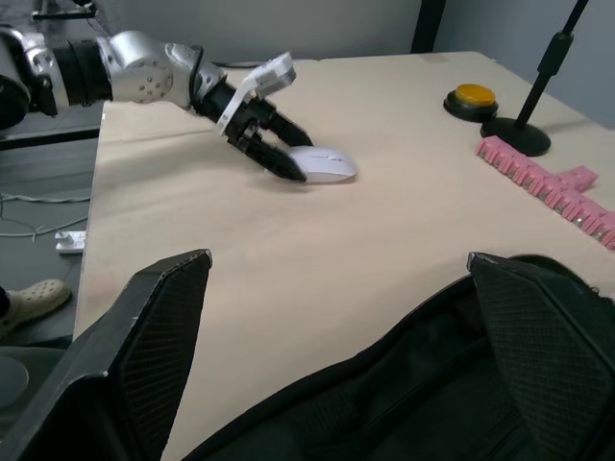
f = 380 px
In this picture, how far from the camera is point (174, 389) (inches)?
Its depth is about 3.0 inches.
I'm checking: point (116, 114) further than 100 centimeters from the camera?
no
